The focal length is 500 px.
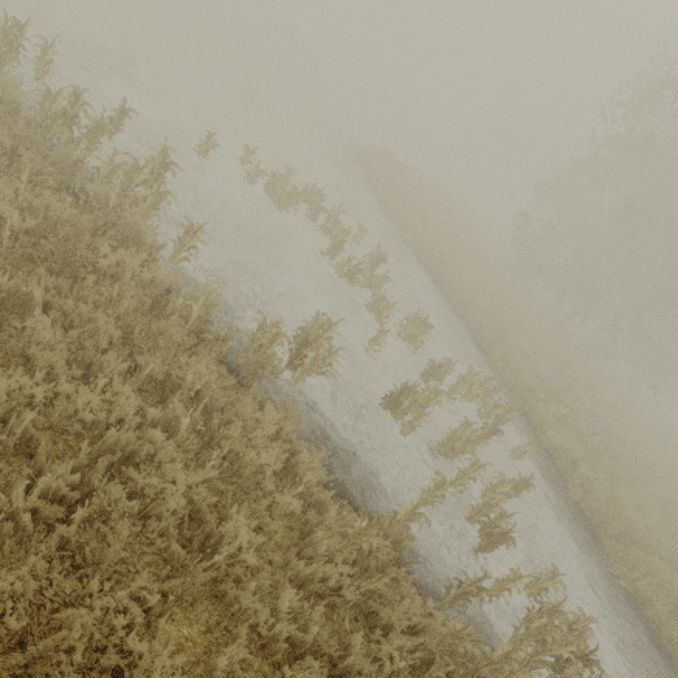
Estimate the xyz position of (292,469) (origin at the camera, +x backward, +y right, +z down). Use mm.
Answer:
(-5690, -551, 1548)

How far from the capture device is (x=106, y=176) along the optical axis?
6895mm

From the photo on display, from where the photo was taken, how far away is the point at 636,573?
35.3 feet

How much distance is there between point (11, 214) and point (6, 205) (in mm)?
115

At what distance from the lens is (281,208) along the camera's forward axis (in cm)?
1224

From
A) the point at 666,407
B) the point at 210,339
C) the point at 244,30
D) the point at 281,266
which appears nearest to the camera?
the point at 210,339

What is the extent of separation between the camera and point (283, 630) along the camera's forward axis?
12.7 ft

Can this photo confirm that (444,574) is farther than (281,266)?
No

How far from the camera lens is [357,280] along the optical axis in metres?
13.2

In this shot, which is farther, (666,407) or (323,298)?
(666,407)

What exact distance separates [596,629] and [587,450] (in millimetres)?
6009

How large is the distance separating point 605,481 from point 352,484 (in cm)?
953

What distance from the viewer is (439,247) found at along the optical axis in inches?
836

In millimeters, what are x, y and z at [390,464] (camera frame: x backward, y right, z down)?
(-7625, 798, 1992)

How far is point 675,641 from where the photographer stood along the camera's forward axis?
31.6 feet

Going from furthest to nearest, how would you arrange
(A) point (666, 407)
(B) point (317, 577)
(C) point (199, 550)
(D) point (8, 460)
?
(A) point (666, 407)
(B) point (317, 577)
(C) point (199, 550)
(D) point (8, 460)

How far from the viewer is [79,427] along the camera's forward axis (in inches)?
158

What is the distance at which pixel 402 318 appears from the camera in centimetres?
1336

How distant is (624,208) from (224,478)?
79.0ft

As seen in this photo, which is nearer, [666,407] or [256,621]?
[256,621]

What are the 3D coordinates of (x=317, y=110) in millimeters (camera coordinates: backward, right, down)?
(-27486, -1176, -11722)

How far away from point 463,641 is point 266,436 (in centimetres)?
291

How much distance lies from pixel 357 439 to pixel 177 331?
330 centimetres
